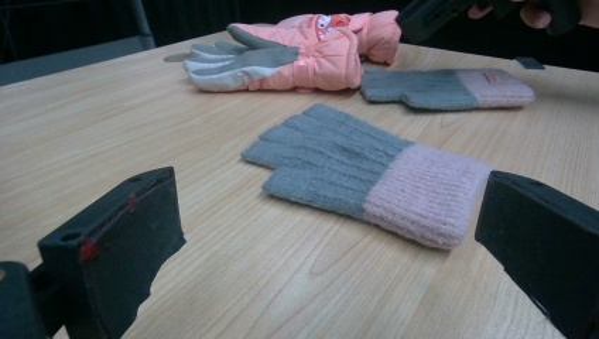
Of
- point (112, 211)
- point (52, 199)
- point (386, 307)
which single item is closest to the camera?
point (112, 211)

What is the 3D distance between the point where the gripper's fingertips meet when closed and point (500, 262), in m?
0.057

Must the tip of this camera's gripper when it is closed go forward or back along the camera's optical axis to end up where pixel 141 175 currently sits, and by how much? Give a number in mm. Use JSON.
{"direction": "back", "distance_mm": 29}

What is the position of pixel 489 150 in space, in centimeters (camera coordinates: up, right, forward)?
(1.4, 14.6, 23.1)

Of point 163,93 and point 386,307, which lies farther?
point 163,93

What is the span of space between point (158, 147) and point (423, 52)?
0.384m

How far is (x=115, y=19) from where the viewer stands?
4.717ft

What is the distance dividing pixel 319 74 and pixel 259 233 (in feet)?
0.644

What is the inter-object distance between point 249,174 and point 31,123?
24.0 cm

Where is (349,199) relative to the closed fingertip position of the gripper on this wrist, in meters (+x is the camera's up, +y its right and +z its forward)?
(-0.011, 0.018, 0.060)

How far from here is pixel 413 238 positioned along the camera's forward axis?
15.9 cm

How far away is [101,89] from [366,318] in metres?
0.385

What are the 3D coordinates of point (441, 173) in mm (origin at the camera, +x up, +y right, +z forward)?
(-2, 84, 178)

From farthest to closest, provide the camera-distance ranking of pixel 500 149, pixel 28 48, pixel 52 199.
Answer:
1. pixel 28 48
2. pixel 500 149
3. pixel 52 199

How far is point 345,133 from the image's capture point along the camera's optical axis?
0.776 ft

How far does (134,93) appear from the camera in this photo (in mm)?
347

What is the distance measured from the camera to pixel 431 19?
10.29 inches

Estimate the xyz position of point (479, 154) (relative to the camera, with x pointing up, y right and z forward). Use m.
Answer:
(0.011, 0.136, 0.227)

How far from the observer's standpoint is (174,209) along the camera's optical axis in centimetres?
8.9

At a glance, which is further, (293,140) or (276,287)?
(293,140)

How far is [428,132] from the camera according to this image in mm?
256

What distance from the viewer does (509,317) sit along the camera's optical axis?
0.423ft

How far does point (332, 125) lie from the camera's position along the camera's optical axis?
0.811ft

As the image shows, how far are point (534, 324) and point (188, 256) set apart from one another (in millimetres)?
160

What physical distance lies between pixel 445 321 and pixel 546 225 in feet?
0.260

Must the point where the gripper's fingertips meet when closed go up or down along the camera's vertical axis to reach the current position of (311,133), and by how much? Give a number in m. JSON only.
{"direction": "up", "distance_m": 0.034}

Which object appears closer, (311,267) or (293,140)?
(311,267)
